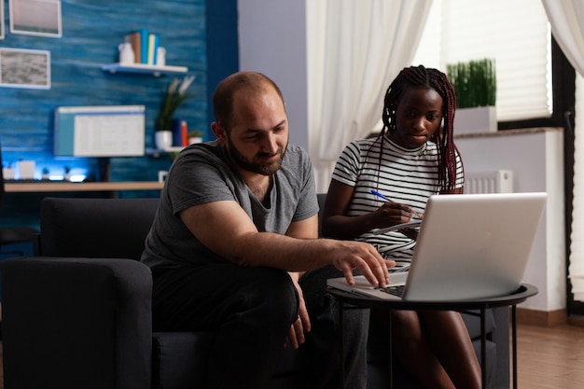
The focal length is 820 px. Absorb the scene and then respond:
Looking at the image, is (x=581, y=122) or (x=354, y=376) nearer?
(x=354, y=376)

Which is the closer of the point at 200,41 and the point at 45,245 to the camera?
the point at 45,245

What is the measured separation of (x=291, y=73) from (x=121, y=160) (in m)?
1.27

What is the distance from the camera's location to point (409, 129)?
2.43m

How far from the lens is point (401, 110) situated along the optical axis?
243 cm

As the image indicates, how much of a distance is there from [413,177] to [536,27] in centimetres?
204

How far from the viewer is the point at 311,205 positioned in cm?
223

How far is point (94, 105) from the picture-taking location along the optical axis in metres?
5.34

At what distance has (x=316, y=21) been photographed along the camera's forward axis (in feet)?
17.4

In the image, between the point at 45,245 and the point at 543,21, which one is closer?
the point at 45,245

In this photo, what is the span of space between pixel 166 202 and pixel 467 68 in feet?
8.98

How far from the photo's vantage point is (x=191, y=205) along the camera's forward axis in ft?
6.27

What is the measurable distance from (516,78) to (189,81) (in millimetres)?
2354

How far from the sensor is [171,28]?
5.71m

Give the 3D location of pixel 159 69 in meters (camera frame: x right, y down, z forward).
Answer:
(-0.89, -0.83, 5.46)

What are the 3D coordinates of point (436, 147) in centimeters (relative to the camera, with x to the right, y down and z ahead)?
(45, -15, 257)

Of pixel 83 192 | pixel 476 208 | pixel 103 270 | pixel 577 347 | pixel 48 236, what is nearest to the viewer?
pixel 476 208

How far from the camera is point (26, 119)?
5055 millimetres

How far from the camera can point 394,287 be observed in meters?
1.71

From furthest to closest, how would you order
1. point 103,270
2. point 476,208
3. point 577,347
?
point 577,347
point 103,270
point 476,208

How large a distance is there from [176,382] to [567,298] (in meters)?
2.77

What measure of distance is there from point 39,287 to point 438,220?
1.14m

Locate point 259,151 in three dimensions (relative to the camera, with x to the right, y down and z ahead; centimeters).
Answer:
(-8, -10, 197)
